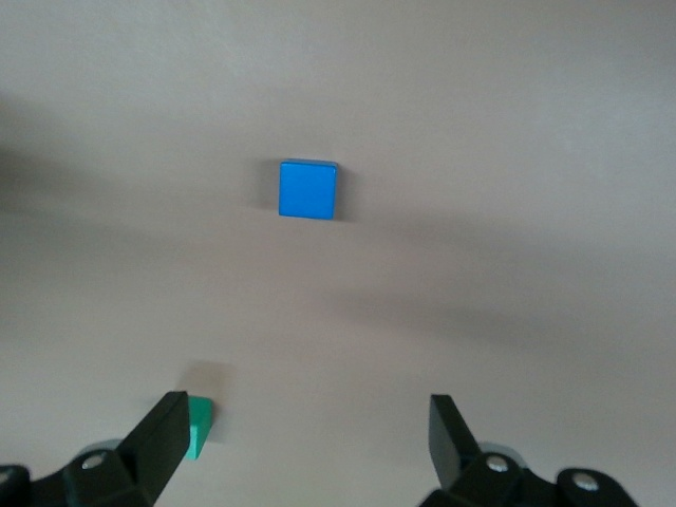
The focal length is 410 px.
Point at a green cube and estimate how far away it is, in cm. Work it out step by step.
Pixel: (201, 406)
Edge pixels: (198, 457), (201, 397)
Apparent size = √((201 - 198)² + (457 - 397)²) = 60 px
Real size ≈ 6.7 cm
Depth = focal length × real size / apparent size = 410 × 6.7 / 60 = 45.8 cm
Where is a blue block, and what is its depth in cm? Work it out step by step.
Pixel: (306, 180)
Edge pixels: (280, 186), (335, 191)
Apparent size = √((335 - 280)² + (191 - 186)²) = 55 px
Real size ≈ 5.0 cm
Depth = focal length × real size / apparent size = 410 × 5.0 / 55 = 37.3 cm
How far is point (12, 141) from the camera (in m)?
0.404
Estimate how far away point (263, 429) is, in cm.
51.3
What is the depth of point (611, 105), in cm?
39.2
